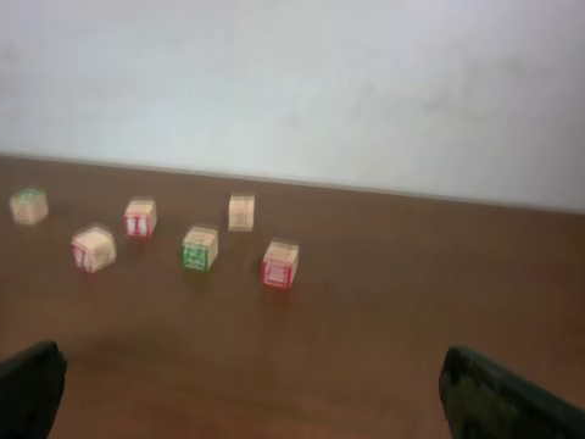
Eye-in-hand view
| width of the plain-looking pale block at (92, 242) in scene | 1.7 inches. |
